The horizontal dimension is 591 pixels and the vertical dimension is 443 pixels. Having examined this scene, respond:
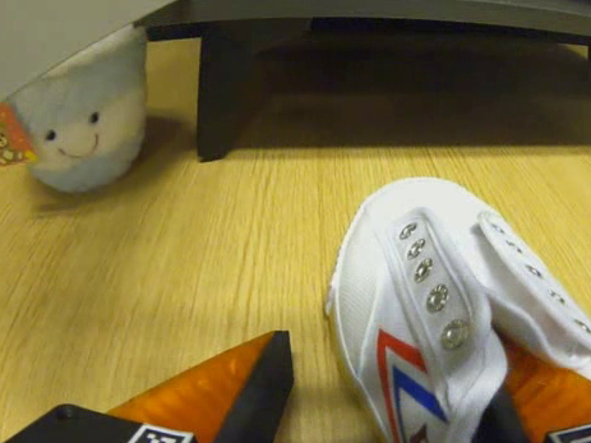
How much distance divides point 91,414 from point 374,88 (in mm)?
354

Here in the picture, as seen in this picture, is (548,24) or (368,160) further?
(368,160)

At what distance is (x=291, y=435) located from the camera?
14.2 centimetres

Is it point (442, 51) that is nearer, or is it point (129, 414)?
point (129, 414)

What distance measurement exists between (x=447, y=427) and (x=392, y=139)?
23.7 cm

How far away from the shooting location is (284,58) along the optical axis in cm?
41.9

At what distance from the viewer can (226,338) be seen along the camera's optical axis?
178 millimetres

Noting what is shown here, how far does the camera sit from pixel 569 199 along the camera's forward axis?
22.2cm

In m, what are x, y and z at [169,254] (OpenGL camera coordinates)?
(-0.070, -0.022, -0.217)

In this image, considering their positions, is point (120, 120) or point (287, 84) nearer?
point (120, 120)

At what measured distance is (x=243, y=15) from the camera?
0.18m

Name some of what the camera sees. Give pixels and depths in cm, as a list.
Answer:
- grey two-door shoe cabinet (451, 0): 16.9 cm
- pale wood-grain floor (93, 268): 21.0 cm

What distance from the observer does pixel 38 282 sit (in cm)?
20.2

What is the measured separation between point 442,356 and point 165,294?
0.14 meters

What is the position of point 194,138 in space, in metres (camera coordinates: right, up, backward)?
(-0.079, 0.069, -0.303)

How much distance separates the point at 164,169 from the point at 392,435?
0.23m

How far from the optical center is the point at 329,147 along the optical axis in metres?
0.28

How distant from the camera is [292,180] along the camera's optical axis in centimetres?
25.8
